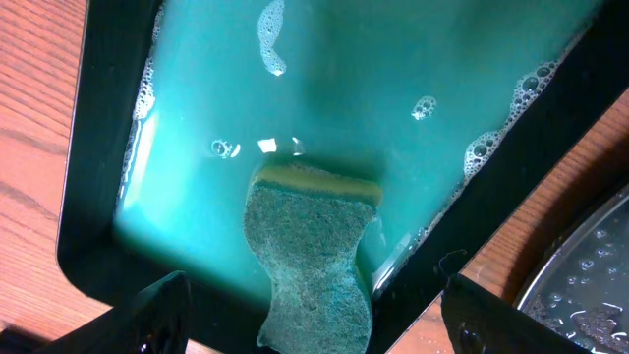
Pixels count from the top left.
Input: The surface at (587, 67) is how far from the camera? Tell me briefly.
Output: 13.7cm from the camera.
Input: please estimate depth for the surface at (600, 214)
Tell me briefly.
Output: Somewhere near 16.1cm.
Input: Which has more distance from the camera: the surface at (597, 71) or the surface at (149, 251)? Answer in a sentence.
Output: The more distant is the surface at (149, 251).
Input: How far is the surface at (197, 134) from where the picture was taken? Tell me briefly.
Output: Roughly 17.8cm.
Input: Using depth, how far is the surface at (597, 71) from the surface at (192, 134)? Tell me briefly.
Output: Estimated: 19.4cm.
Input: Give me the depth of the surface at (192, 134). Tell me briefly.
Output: 17.8cm from the camera.
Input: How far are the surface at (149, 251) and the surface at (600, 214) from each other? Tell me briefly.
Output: About 26.5cm.
